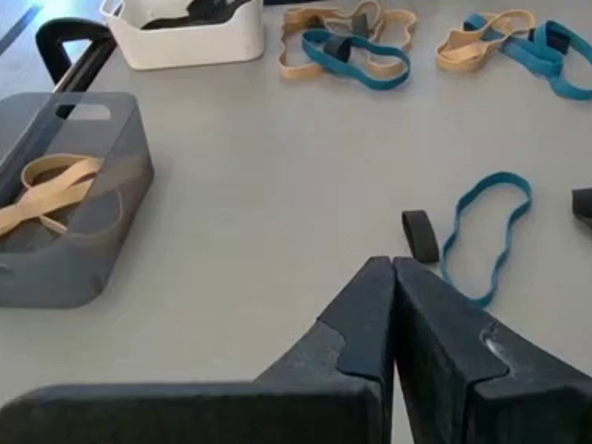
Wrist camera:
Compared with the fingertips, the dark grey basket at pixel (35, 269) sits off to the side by nine inches to the left.
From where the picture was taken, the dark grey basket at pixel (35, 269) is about fourteen inches away.
